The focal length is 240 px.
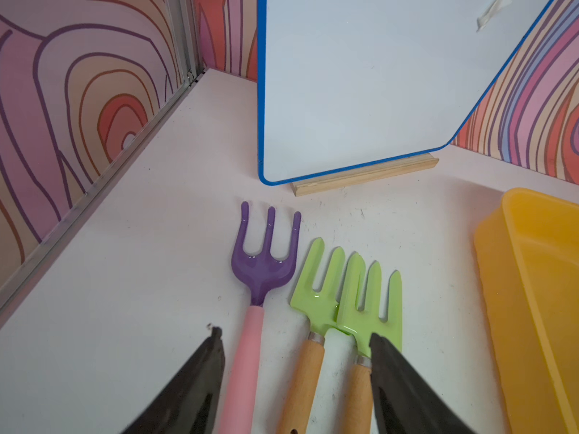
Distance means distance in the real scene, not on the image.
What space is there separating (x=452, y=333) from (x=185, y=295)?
0.289 meters

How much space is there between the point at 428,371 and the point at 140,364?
271mm

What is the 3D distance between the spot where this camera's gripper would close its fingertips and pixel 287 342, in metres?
0.158

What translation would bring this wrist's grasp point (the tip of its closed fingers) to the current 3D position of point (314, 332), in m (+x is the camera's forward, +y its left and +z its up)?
(0.137, -0.022, -0.054)

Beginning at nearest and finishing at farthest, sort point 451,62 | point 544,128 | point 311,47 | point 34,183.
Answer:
point 311,47 < point 451,62 < point 34,183 < point 544,128

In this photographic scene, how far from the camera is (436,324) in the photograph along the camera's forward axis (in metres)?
0.270

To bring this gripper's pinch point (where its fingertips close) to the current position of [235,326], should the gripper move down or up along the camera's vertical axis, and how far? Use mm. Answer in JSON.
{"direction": "down", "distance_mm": 50}

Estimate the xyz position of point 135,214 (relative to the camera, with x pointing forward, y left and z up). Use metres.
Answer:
(0.280, 0.175, 0.003)

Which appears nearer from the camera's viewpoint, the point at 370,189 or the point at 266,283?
the point at 266,283

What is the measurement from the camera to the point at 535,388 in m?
0.198

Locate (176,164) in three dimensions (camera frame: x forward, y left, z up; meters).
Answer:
(0.324, 0.150, 0.065)

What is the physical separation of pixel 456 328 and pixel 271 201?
25.6 centimetres

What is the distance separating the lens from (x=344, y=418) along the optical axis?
0.204 metres

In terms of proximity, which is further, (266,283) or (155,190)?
(155,190)

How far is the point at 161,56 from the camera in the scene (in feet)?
1.334

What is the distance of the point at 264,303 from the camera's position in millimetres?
253

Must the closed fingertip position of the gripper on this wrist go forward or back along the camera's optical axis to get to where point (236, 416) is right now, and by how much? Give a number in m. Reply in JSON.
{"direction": "forward", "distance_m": 0.092}

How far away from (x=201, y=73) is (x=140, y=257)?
1.201ft

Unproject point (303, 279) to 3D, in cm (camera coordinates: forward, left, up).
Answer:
(26.7, -1.6, -6.4)

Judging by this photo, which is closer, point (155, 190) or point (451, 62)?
point (451, 62)

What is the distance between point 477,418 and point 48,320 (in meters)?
0.400

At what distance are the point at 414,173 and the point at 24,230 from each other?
1.691ft

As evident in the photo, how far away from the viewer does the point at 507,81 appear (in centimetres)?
38.2

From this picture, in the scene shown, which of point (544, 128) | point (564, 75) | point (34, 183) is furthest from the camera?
point (544, 128)

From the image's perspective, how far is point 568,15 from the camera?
315 millimetres

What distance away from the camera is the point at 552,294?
311 mm

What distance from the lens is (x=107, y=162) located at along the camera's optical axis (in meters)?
0.357
